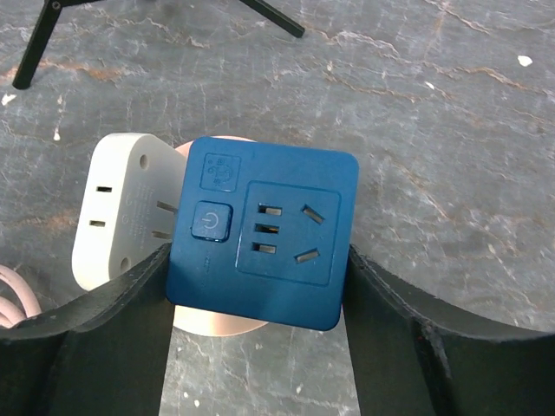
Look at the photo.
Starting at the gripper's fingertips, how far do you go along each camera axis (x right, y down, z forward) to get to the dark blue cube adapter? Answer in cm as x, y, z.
(0.2, -1.4, -2.5)
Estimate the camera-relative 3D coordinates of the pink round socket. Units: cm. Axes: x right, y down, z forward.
(-3.0, 5.5, 18.1)
